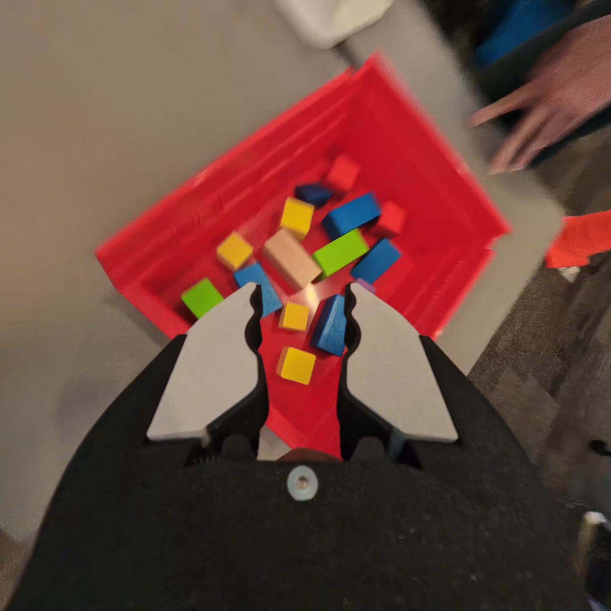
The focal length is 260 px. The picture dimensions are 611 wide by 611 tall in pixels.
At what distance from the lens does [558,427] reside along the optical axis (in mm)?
1301

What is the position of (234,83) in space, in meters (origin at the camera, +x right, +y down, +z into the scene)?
(-0.083, -0.258, 0.298)

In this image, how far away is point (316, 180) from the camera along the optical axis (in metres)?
0.31

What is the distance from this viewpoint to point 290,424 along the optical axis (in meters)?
0.23

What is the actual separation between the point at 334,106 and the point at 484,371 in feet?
4.48

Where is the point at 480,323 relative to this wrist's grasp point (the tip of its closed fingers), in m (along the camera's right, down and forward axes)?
(0.250, 0.036, 0.222)

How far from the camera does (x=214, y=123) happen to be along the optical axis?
28.7 cm

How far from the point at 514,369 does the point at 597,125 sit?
1121 millimetres

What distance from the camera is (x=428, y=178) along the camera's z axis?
268 millimetres

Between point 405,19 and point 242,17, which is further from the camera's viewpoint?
point 405,19

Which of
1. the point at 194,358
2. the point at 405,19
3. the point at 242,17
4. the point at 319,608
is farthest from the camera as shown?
the point at 405,19

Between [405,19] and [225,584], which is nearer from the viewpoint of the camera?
[225,584]

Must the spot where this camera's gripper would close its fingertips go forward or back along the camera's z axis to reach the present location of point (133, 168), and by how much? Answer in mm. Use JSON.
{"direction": "forward", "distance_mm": 115}

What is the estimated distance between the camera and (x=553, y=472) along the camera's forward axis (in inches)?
49.25

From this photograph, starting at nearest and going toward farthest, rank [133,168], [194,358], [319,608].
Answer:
[319,608] < [194,358] < [133,168]

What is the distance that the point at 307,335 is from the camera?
28.9cm

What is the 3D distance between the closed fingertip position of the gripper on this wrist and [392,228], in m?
0.21

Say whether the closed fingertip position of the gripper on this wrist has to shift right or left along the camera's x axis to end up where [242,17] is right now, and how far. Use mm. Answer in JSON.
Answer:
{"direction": "left", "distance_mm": 75}

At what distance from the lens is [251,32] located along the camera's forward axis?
310 millimetres

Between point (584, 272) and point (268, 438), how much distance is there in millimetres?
2111

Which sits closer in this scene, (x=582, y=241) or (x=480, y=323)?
(x=480, y=323)

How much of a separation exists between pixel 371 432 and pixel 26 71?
0.41 metres

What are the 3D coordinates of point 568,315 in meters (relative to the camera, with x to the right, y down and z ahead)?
(1.458, 0.056, 1.422)

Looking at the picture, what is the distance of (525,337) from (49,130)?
5.799ft

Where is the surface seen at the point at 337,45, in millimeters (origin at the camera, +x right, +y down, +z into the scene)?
(43, -350, 345)

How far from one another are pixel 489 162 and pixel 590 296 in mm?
1763

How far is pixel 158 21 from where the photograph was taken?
0.916 feet
